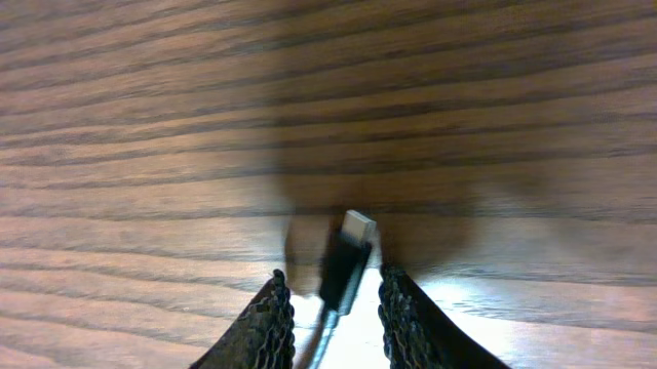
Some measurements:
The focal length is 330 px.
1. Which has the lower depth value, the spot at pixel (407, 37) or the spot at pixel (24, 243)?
spot at pixel (407, 37)
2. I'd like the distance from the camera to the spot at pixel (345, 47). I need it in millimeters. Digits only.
79
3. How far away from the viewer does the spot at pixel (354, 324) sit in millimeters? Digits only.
103
